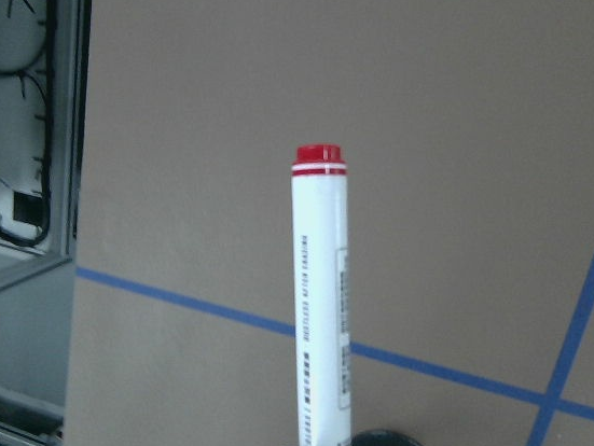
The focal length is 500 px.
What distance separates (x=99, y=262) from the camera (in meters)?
0.422

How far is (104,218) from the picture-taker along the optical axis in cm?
40.9

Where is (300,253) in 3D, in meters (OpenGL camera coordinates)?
(0.001, -0.008, -0.128)

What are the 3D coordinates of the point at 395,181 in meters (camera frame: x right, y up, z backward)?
(0.068, 0.029, -0.346)

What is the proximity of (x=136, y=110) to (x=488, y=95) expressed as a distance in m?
0.251

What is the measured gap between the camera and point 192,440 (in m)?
0.446

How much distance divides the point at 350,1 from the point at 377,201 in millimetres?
134

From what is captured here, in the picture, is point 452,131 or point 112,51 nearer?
point 452,131

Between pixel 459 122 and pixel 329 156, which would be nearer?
pixel 329 156

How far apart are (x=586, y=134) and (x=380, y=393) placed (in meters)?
0.234

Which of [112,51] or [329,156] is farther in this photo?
[112,51]

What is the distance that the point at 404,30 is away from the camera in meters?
0.320

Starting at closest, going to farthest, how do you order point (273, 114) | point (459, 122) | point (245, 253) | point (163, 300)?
1. point (459, 122)
2. point (273, 114)
3. point (245, 253)
4. point (163, 300)

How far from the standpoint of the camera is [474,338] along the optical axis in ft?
1.189

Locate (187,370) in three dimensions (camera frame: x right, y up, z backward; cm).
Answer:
(-9.4, -12.6, -42.9)

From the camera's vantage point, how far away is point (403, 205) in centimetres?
34.9

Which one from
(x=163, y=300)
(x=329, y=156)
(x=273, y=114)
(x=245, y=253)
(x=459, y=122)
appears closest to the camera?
(x=329, y=156)

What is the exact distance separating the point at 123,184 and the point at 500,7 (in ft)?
0.973

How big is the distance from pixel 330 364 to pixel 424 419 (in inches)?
11.67

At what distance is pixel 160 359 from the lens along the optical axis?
0.433 metres

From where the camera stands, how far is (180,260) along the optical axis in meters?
0.403

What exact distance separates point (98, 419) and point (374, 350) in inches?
10.65

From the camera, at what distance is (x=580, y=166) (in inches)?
12.47
